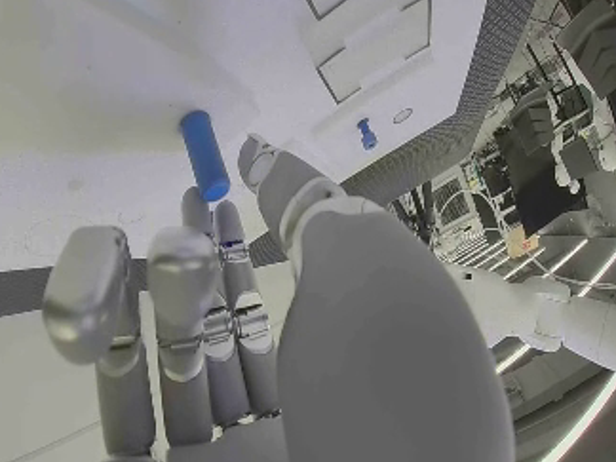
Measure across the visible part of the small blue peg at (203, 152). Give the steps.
Actual span ≈ 4.7 cm
Edge pixels: (190, 111), (218, 200)
Span in pixels = √((218 - 190)² + (200 - 111)²) = 93 px
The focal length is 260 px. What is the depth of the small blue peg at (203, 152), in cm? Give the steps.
Distance = focal length · actual span / span in pixels = 260 · 4.7 / 93 = 13.1 cm
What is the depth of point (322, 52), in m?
0.11
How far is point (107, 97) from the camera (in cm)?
9.3
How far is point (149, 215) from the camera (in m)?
0.20
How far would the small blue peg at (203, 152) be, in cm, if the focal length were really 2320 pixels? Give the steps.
Distance = focal length · actual span / span in pixels = 2320 · 4.7 / 93 = 117.2 cm
